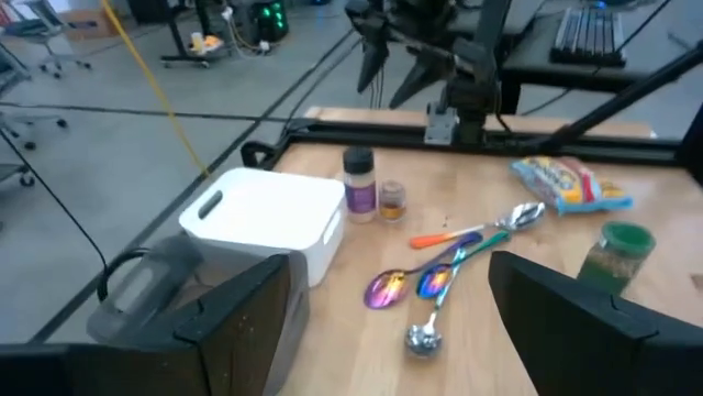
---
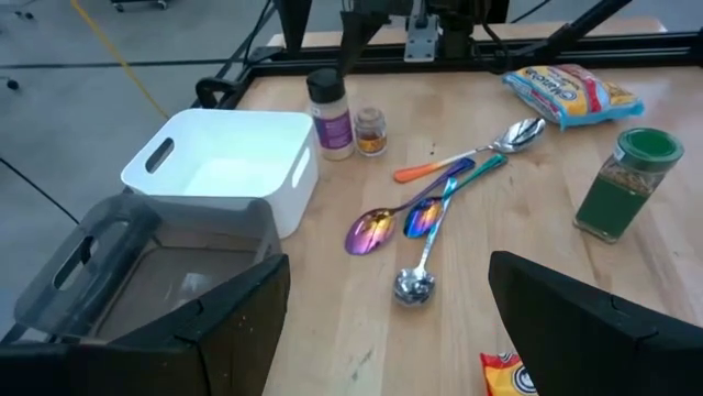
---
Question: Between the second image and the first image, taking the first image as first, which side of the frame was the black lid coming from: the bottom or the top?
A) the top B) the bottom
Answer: B

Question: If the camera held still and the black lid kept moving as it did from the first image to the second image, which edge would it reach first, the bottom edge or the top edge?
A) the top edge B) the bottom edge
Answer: A

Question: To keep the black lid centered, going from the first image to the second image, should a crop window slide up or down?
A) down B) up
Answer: B

